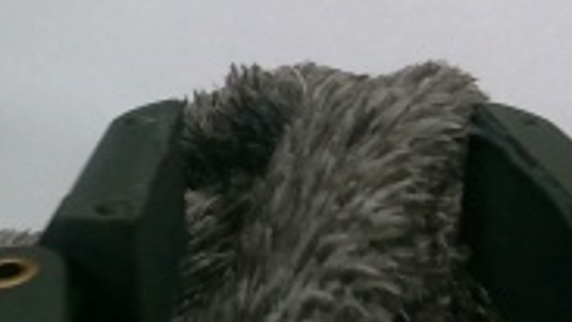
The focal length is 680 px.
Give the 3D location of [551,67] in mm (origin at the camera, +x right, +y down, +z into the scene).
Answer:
(115, -41, 295)

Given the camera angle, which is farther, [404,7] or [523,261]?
[404,7]

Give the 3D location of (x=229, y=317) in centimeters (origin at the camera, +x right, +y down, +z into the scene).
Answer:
(-0.8, 2.1, 9.4)

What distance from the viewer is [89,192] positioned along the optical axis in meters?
0.08

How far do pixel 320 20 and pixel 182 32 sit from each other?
0.07 m

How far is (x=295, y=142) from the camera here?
0.374 feet

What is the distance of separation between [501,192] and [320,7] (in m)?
0.26

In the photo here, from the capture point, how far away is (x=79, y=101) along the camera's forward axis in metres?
0.29

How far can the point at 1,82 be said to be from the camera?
0.30 m

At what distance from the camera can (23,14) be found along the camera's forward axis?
0.35 meters

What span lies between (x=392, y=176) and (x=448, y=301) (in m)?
0.02

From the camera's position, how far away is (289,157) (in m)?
0.11

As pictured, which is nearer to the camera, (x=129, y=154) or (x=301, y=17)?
(x=129, y=154)

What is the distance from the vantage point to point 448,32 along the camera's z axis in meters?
0.32

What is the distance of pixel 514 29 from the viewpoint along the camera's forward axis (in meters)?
0.32

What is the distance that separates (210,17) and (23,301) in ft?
0.94

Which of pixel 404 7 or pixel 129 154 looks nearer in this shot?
pixel 129 154

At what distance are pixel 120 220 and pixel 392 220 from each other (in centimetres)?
4.0

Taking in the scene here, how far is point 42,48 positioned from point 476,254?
27.2 centimetres

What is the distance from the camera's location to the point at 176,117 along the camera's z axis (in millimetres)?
103

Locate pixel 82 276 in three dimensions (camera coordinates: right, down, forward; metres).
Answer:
(-0.022, 0.012, 0.074)
